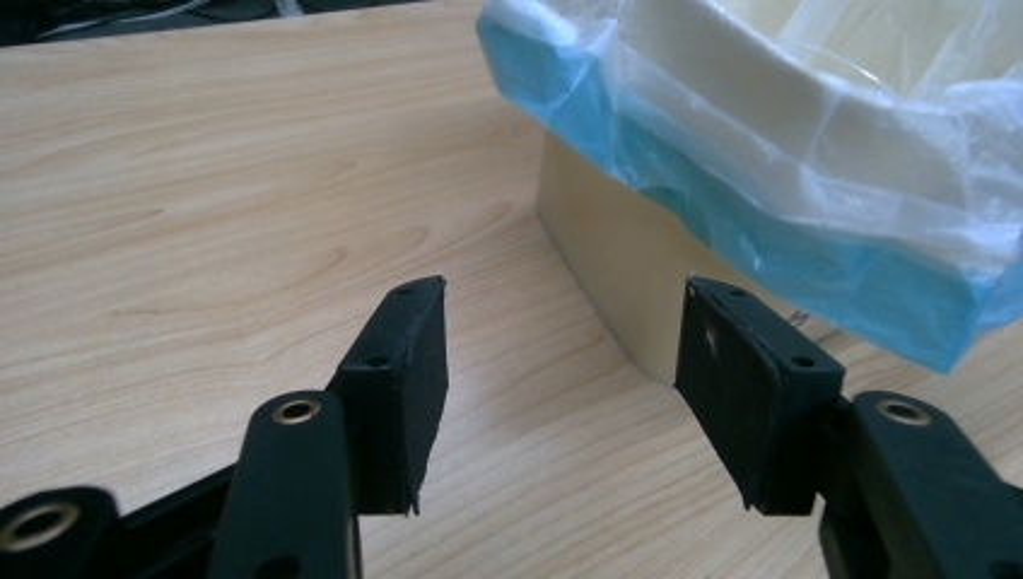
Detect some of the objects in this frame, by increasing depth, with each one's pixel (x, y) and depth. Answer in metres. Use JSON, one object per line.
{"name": "blue white plastic bag", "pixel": [862, 162], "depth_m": 0.118}
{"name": "beige trash bin", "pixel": [628, 254], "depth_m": 0.213}

